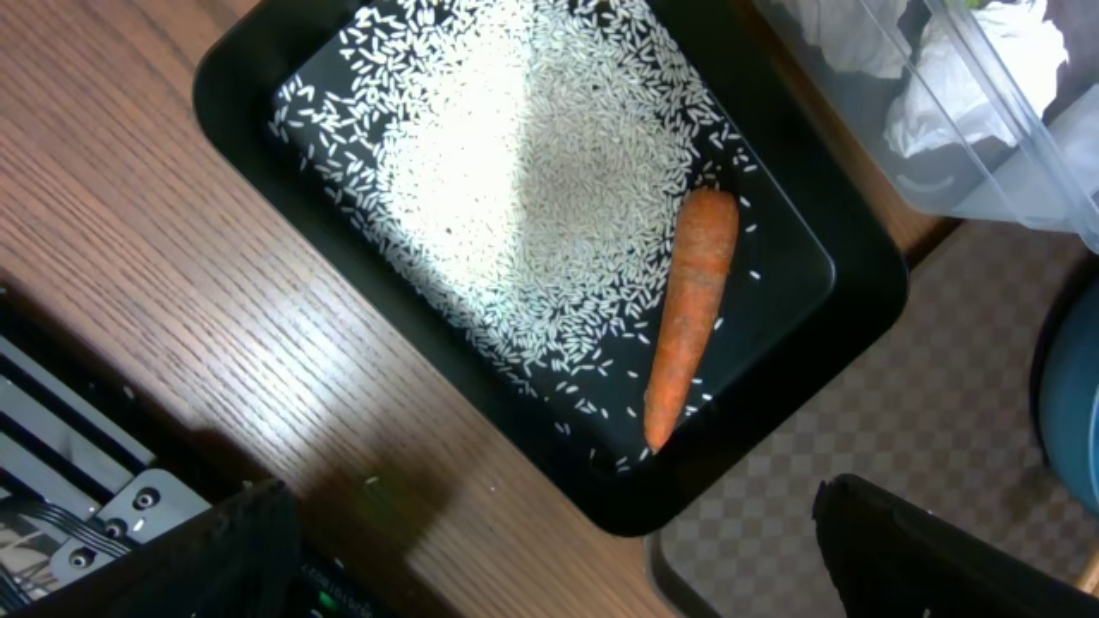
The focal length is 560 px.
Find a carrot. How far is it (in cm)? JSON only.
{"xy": [708, 229], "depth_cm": 24.9}
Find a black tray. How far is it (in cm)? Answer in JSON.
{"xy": [807, 316], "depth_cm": 29.2}
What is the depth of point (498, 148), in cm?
25.5
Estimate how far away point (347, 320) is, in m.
0.264
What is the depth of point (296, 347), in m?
0.263
